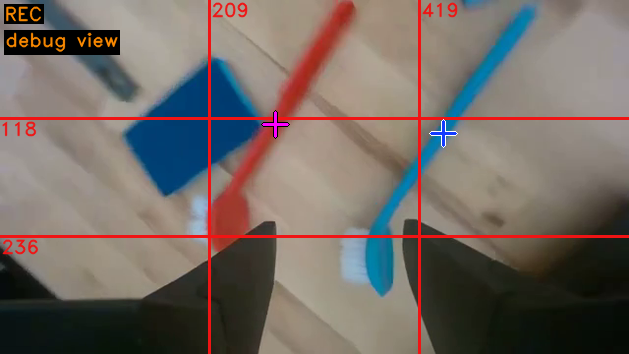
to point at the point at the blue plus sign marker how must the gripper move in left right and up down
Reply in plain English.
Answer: Aiming the tool tip at the point at the blue plus sign marker without moving forward requires 7.2 cm right and 1.3 cm up.
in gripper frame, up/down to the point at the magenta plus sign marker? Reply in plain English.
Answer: Relative to where the jaws point in the wrist view, the point at the magenta plus sign marker is 1.2 cm up.
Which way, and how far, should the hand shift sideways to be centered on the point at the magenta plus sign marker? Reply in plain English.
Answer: The left-right offset of the point at the magenta plus sign marker with respect to the end effector is 3.7 cm left.
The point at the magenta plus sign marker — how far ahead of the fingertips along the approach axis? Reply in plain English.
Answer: Depth-wise, along the approach, the point at the magenta plus sign marker lies in front of the fingers by 13.2 cm.
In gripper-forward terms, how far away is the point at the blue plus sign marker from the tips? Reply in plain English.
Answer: Looking down the gripper's axis, the fingertips are behind the point at the blue plus sign marker by 10.1 cm.
